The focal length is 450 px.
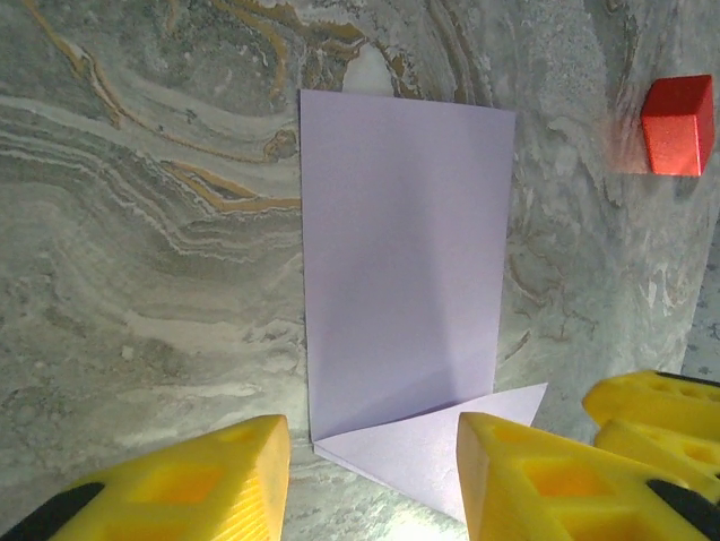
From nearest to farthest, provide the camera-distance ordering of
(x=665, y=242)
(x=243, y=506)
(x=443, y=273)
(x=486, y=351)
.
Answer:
(x=243, y=506), (x=443, y=273), (x=486, y=351), (x=665, y=242)

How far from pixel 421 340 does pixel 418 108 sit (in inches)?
3.11

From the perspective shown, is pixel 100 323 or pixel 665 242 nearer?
pixel 100 323

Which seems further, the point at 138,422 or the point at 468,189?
the point at 468,189

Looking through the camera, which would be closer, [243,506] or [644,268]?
[243,506]

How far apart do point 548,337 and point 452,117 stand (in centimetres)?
14.7

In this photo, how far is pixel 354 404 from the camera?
0.14 meters

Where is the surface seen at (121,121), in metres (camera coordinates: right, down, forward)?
(-0.045, -0.028, 0.083)

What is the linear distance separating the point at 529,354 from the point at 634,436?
7.1 cm

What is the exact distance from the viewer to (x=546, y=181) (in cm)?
20.3

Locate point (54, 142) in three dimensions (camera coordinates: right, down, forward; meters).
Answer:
(-0.053, -0.022, 0.076)

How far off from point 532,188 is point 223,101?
146mm

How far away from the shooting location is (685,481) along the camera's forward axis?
0.14 metres

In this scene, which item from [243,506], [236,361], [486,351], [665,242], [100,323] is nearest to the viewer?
[243,506]

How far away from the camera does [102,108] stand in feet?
0.26

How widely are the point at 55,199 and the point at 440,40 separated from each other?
11.4 centimetres

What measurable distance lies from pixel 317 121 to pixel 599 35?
0.18 metres

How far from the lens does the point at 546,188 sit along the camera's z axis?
0.20m

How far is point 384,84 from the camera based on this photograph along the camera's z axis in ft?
0.41

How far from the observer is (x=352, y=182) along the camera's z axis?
124 mm

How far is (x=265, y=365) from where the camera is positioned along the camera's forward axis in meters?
0.12

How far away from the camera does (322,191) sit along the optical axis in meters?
0.12

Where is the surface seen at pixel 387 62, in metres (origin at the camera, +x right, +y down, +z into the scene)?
(0.008, -0.058, 0.124)
